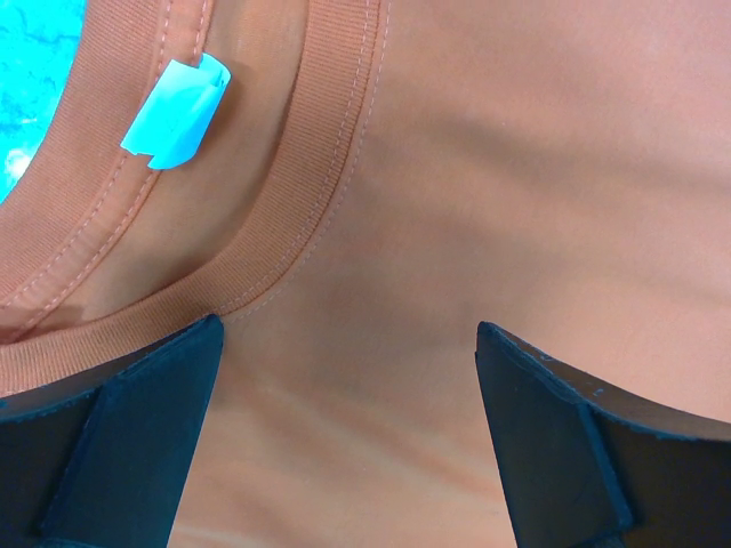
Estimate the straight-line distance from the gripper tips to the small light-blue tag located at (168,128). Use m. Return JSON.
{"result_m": 0.079}
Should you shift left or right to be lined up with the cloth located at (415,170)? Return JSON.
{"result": "right"}
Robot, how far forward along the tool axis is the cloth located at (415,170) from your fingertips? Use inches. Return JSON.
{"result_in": 1.6}
